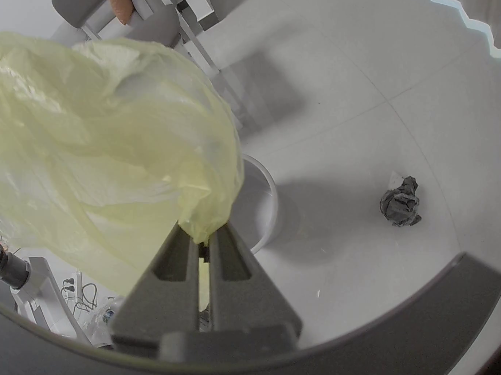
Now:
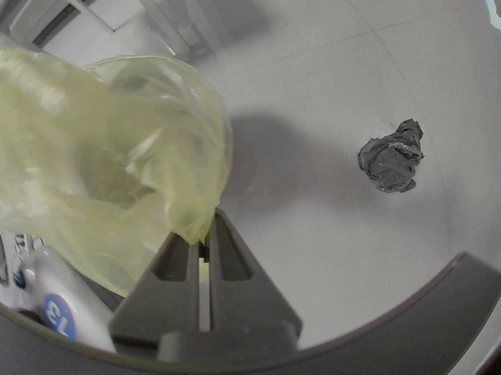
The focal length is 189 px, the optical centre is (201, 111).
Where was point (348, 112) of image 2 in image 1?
[369, 173]
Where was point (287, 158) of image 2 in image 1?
[325, 211]
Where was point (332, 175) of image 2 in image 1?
[359, 221]
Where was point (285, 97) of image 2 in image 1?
[321, 165]
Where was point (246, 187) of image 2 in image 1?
[295, 235]
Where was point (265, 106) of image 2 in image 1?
[306, 172]
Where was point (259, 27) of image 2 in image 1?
[296, 107]
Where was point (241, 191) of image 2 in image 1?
[291, 238]
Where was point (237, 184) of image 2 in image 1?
[287, 234]
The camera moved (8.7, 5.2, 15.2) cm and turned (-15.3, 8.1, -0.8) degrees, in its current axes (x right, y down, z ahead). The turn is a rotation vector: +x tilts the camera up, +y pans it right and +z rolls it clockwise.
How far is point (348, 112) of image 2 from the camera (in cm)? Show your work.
In image 1: (369, 173)
Lens distortion: too large to triangulate
Depth ~ 33.1 cm
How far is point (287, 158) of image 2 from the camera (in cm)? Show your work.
In image 1: (325, 211)
Lens distortion: too large to triangulate
Depth ~ 35.6 cm
